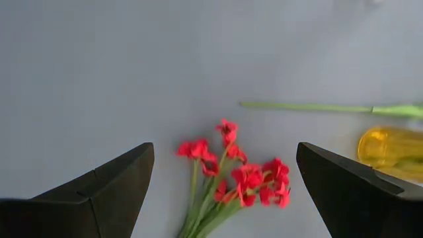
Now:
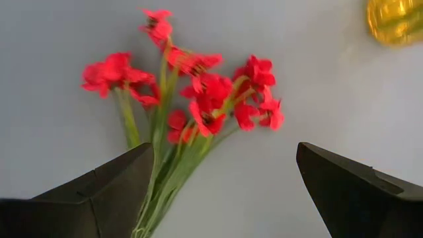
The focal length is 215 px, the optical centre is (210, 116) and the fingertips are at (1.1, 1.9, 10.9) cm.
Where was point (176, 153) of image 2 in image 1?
[216, 207]
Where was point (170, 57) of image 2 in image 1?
[229, 150]
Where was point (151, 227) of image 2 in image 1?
out of view
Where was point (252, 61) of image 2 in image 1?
[277, 162]
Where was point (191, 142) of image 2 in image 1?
[228, 203]
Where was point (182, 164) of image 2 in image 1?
[219, 216]
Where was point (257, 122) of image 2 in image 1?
[272, 200]
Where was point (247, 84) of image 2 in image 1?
[271, 177]
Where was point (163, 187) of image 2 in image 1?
[202, 229]
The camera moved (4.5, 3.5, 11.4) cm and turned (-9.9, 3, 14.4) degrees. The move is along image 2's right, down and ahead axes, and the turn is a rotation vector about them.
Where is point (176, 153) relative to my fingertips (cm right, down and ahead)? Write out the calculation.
Match in image 1: (216, 207)
Lens distortion: small
Corrected for the turn = (216, 207) rotated by (9.9, -3, -14.4) degrees = (222, 163)
Parallax in x = 222 - 176 = 46 px
Pixels from centre = 222 - 210 = 12 px
Depth = (focal length × move right - pixels from centre × move ahead) / parallax = (215 × 4.5 - 12 × 11.4) / 46 = (967.5 - 136.8) / 46 = 830.7 / 46 = 18.1 cm
Right of the camera = (x - centre x) × depth / focal length = (176 - 210) × 18.1 / 215 = -2.9 cm
Down from the camera = (y - centre y) × depth / focal length = (153 - 116) × 18.1 / 215 = 3.1 cm
From the fingertips = (right, down, depth) - fingertips = (-2.9, 3.1, 18.1) - (1.1, 1.9, 10.9) = (-4.0, 1.2, 7.2) cm
Is that point where the fingertips would close? no
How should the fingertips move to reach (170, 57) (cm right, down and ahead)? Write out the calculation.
Match in image 1: (229, 150)
Lens distortion: small
Corrected for the turn = (229, 150) rotated by (9.9, -3, -14.4) degrees = (221, 109)
Parallax in y = 109 - 57 = 52 px
Pixels from centre = 109 - 116 = -7 px
Depth = (focal length × move down - pixels from centre × move ahead) / parallax = (215 × 3.5 - (-7) × 11.4) / 52 = (752.5 - (-79.8)) / 52 = 832.3 / 52 = 16.0 cm
Right of the camera = (x - centre x) × depth / focal length = (170 - 210) × 16.0 / 215 = -3.0 cm
Down from the camera = (y - centre y) × depth / focal length = (57 - 116) × 16.0 / 215 = -4.4 cm
From the fingertips = (right, down, depth) - fingertips = (-3.0, -4.4, 16.0) - (1.1, 1.9, 10.9) = (-4.1, -6.3, 5.1) cm
Is that point where the fingertips would close? no
